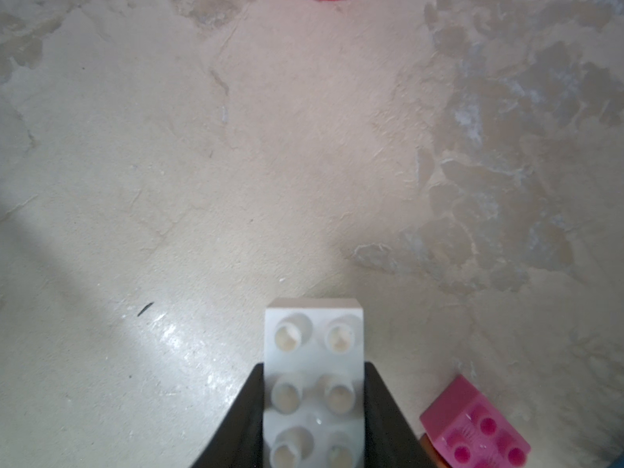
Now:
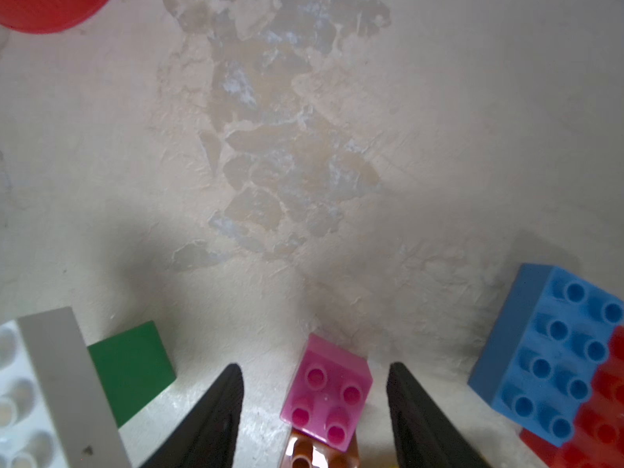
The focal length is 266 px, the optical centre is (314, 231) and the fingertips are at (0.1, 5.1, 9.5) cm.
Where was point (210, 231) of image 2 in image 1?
[397, 241]
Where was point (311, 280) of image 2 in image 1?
[477, 326]
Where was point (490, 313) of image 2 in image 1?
out of view
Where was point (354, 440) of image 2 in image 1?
out of view
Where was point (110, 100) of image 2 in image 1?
[344, 82]
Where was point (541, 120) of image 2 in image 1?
out of view
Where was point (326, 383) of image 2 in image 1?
[495, 435]
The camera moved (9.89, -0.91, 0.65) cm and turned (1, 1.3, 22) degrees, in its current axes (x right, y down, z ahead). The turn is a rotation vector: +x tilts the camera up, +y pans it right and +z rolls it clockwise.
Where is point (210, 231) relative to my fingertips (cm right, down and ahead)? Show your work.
In image 1: (397, 241)
Lens distortion: small
Without the rotation = (397, 241) rotated by (-1, -1.3, -22) degrees = (389, 215)
Shift in x = 389 - 210 = 179 px
Pixels from centre = 389 - 314 = 75 px
Depth = (focal length × move right - pixels from centre × move ahead) / shift = (266 × 9.89 - 75 × 0.65) / 179 = (2630.74 - 48.75) / 179 = 2581.99 / 179 = 14.4 cm
Right of the camera = (x - centre x) × depth / focal length = (210 - 314) × 14.4 / 266 = -5.6 cm
Down from the camera = (y - centre y) × depth / focal length = (231 - 231) × 14.4 / 266 = 0.0 cm
From the fingertips = (right, down, depth) - fingertips = (-5.6, 0.0, 14.4) - (0.1, 5.1, 9.5) = (-5.7, -5.1, 4.9) cm
Would closing now pinch that exact spot? no
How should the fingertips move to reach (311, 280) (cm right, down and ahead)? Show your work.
In image 1: (477, 326)
Lens distortion: small
Without the rotation = (477, 326) rotated by (-1, -1.3, -22) degrees = (494, 263)
Shift in x = 494 - 311 = 183 px
Pixels from centre = 494 - 314 = 180 px
Depth = (focal length × move right - pixels from centre × move ahead) / shift = (266 × 9.89 - 180 × 0.65) / 183 = (2630.74 - 117) / 183 = 2513.74 / 183 = 13.7 cm
Right of the camera = (x - centre x) × depth / focal length = (311 - 314) × 13.7 / 266 = -0.2 cm
Down from the camera = (y - centre y) × depth / focal length = (280 - 231) × 13.7 / 266 = 2.5 cm
From the fingertips = (right, down, depth) - fingertips = (-0.2, 2.5, 13.7) - (0.1, 5.1, 9.5) = (-0.3, -2.6, 4.2) cm
Would closing now pinch that exact spot? no
